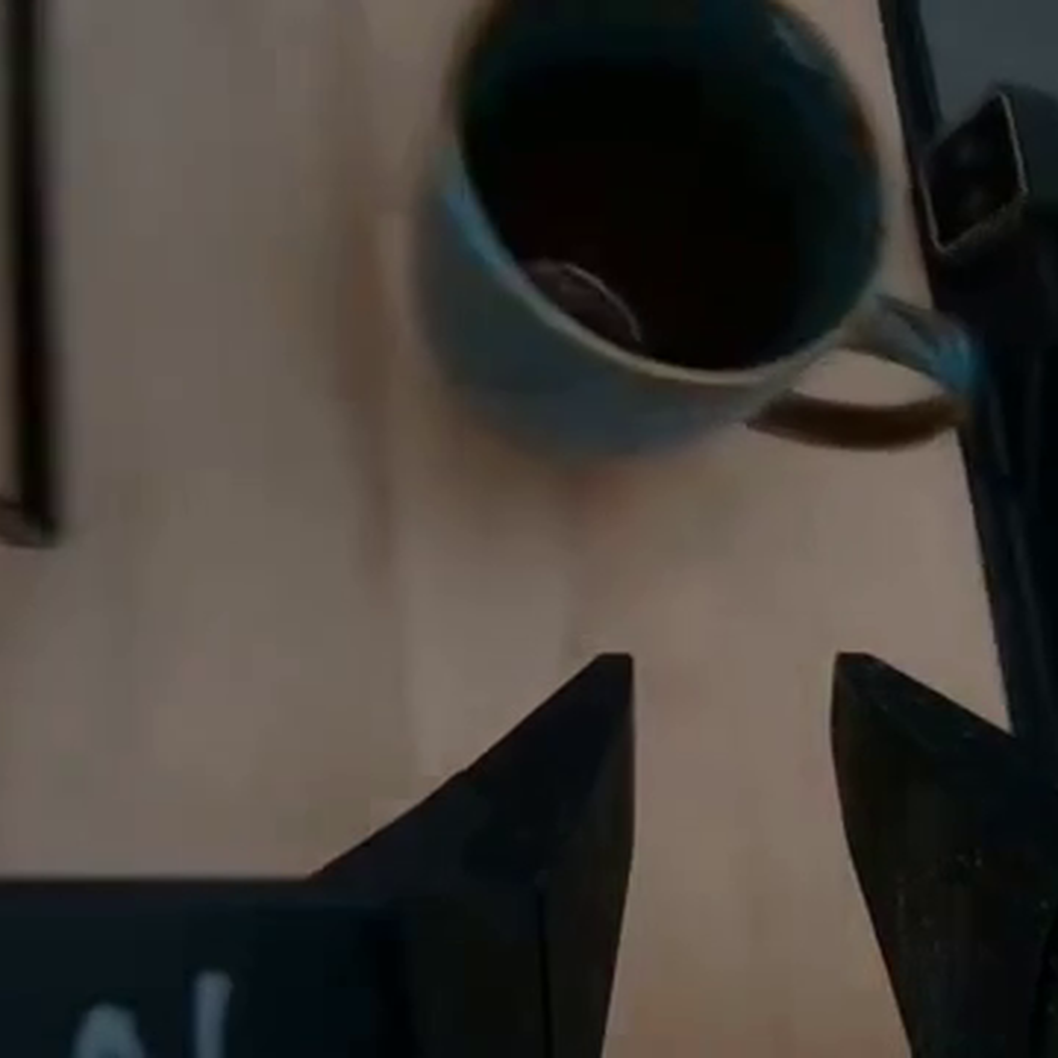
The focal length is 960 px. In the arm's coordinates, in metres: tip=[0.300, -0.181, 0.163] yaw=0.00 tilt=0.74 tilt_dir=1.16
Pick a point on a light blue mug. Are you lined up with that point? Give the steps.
Light blue mug: pixel (656, 210)
Spot straight below the gripper: (491, 787)
Offset right in the picture ≈ 0.027 m
Offset up in the picture ≈ 0.150 m
Picture right, in the arm's axes = (cos(yaw), sin(yaw)) = (cos(0.00), sin(0.00)) = (1.000, 0.000)
Picture up, in the arm's axes = (-sin(yaw), cos(yaw)) = (0.000, 1.000)
Move = offset right * picture right + offset up * picture up = 0.027 * (1.000, 0.000) + 0.150 * (0.000, 1.000) = (0.027, 0.150) m
New position = tip + move = (0.300, -0.181) + (0.027, 0.150) = (0.327, -0.031) m
Length of the move = sqrt(0.027^2 + 0.150^2) = 0.152 m
Lined up (within 0.02 m)? 0.152 >= 0.02, so no
